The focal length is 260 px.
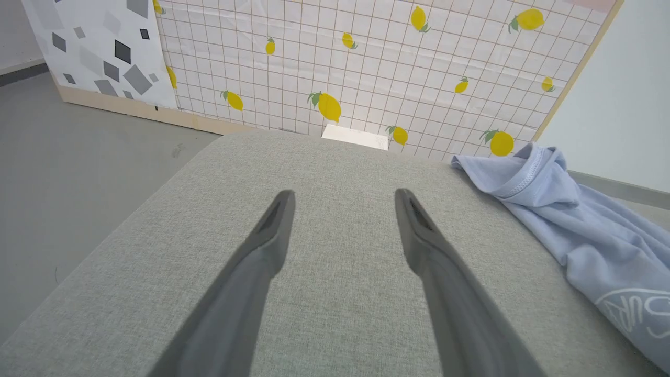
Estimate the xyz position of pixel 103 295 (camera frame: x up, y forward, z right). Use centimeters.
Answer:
(-8.3, 17.7, -16.3)

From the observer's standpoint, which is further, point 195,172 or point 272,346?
point 195,172

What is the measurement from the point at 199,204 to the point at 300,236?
0.350ft

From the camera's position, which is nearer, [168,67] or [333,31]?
[333,31]

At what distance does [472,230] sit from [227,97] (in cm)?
83.6

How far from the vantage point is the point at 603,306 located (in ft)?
0.656

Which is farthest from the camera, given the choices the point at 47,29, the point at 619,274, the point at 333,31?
the point at 47,29

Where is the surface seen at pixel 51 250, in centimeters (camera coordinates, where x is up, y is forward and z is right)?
(-15.8, 53.9, -61.9)

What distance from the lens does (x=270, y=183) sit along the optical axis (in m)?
0.283

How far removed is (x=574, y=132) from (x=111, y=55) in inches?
63.55

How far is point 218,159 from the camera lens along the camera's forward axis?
31.5 centimetres

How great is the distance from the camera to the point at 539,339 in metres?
0.178

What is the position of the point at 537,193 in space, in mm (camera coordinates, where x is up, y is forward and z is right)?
(-16, 275, 223)

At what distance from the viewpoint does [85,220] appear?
611 mm

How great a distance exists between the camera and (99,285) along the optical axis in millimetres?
183

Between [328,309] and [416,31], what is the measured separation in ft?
2.324

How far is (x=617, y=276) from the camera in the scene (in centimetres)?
22.5

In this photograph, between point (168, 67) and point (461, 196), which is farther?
point (168, 67)

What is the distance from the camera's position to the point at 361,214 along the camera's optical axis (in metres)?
0.256

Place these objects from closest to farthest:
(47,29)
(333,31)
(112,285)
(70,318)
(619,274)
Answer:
1. (70,318)
2. (112,285)
3. (619,274)
4. (333,31)
5. (47,29)

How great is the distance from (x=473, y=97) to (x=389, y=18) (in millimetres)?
321

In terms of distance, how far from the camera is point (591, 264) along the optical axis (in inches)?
9.06

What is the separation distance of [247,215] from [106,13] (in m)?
0.943
